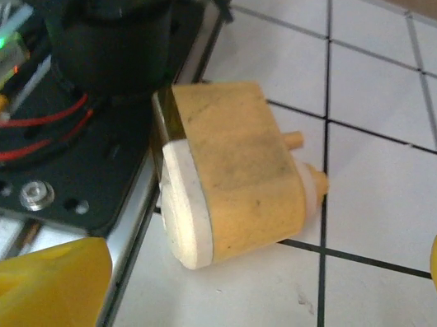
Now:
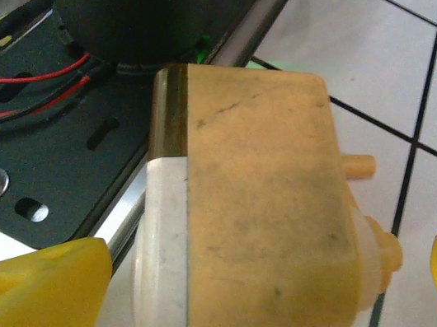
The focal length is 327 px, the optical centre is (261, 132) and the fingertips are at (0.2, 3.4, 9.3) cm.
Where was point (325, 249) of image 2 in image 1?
[279, 176]
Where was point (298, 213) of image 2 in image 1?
[260, 159]
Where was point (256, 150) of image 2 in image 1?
[227, 129]
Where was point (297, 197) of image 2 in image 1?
[257, 150]
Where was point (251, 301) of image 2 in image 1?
[244, 209]
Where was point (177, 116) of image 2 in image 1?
[173, 118]
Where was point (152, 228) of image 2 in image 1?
[177, 181]
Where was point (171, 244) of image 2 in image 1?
[191, 186]
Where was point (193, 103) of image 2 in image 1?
[181, 108]
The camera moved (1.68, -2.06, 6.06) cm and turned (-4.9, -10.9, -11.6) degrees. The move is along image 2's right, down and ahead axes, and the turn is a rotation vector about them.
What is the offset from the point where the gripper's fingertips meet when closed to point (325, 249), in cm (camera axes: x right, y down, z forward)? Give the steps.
Match in image 1: (279, 176)
Lens distortion: small
Corrected for the turn = (279, 176) rotated by (4.9, 10.9, 11.6) degrees = (335, 158)
Disparity in y = 158 − 249 = -91 px
Pixels from centre = 158 − 132 = 26 px
Depth = (focal length × move down − pixels from centre × move ahead) / disparity = (327 × (-2.06) − 26 × 6.06) / (-91) = (-673.62 − 157.56) / (-91) = -831.18 / (-91) = 9.1 cm
Right of the camera = (x − centre x) × depth / focal length = (325 − 261) × 9.1 / 327 = 1.8 cm
Down from the camera = (y − centre y) × depth / focal length = (249 − 132) × 9.1 / 327 = 3.3 cm
From the fingertips = (right, down, depth) − fingertips = (1.8, 3.3, 9.1) − (0.2, 3.4, 9.3) = (1.6, -0.1, -0.2) cm
If I closed now, would that point be between the fingertips? yes
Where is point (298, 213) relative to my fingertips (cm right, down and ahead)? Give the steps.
Match in image 1: (260, 159)
Lens distortion: small
Corrected for the turn = (260, 159) rotated by (4.9, 10.9, 11.6) degrees = (320, 137)
Disparity in y = 137 − 213 = -76 px
Pixels from centre = 137 − 132 = 5 px
Depth = (focal length × move down − pixels from centre × move ahead) / disparity = (327 × (-2.06) − 5 × 6.06) / (-76) = (-673.62 − 30.3) / (-76) = -703.92 / (-76) = 9.3 cm
Right of the camera = (x − centre x) × depth / focal length = (298 − 261) × 9.3 / 327 = 1.1 cm
Down from the camera = (y − centre y) × depth / focal length = (213 − 132) × 9.3 / 327 = 2.3 cm
From the fingertips = (right, down, depth) − fingertips = (1.1, 2.3, 9.3) − (0.2, 3.4, 9.3) = (0.9, -1.1, 0.0) cm
If I closed now, would that point be between the fingertips? maybe
